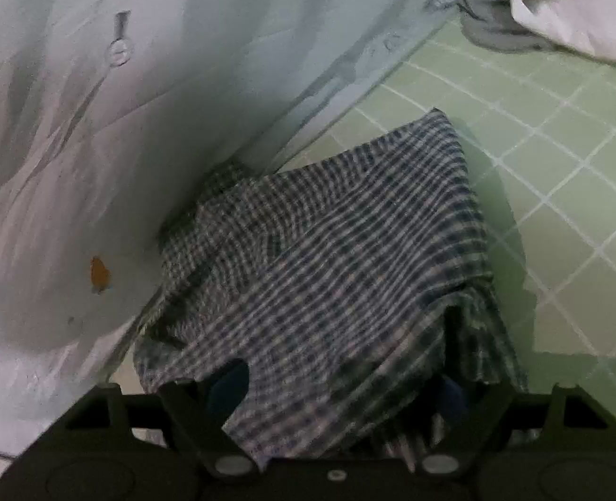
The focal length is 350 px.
Could you figure out which of the spot at pixel (272, 477) and the spot at pixel (135, 45) is farther away? Return JSON.

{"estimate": "spot at pixel (135, 45)"}

From this vantage point, how far off is the spot at pixel (544, 343) (metres)? Return JSON.

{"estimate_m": 0.140}

Estimate the distance from the camera to the spot at pixel (431, 71). Answer in metres. Return JSON.

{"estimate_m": 0.290}

What's the range from the camera to the spot at pixel (604, 173) (metres)? Return JSON.

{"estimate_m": 0.145}

